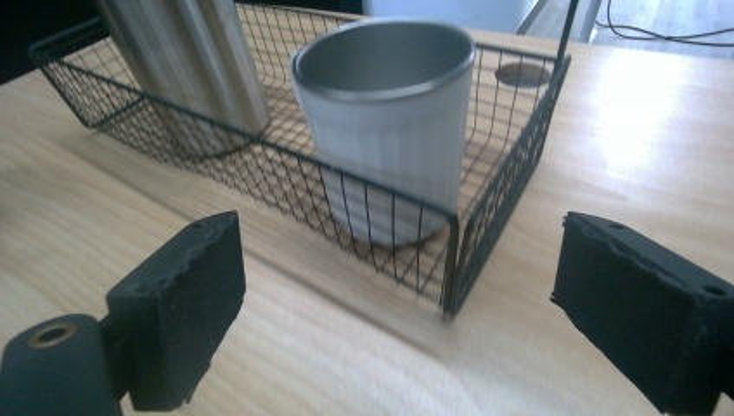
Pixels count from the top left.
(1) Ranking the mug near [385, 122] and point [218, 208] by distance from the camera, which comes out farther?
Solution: point [218, 208]
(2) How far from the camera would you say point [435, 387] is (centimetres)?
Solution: 17.3cm
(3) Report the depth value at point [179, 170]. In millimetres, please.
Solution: 304mm
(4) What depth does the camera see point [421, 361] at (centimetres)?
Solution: 18.1cm
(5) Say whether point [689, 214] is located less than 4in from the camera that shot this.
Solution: no
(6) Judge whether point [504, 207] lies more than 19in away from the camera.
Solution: no
